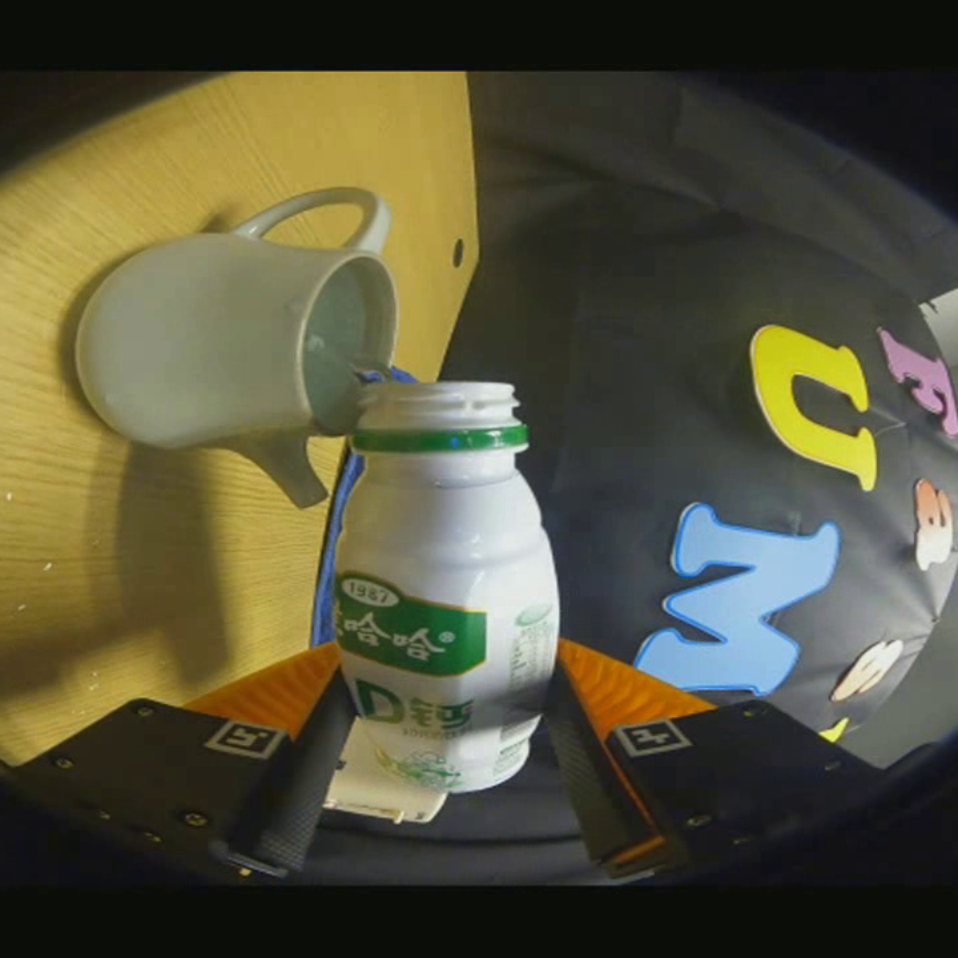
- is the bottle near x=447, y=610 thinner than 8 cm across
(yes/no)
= Yes.
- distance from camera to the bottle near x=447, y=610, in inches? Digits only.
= 3.3
